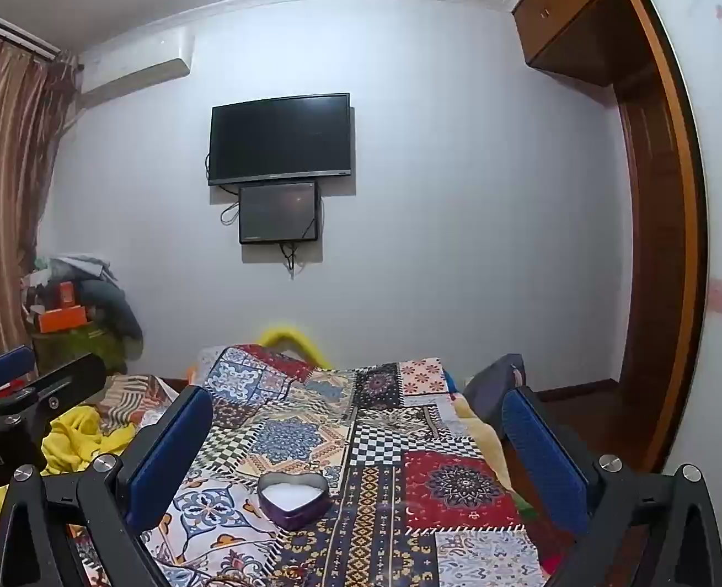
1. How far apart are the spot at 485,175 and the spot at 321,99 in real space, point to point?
91 centimetres
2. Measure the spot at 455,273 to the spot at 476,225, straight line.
27 centimetres
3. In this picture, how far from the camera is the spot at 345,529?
35 centimetres
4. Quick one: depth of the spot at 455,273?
167 centimetres
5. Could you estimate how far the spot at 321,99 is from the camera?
147 centimetres
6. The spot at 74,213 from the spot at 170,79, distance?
103 centimetres
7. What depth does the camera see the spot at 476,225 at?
163 centimetres
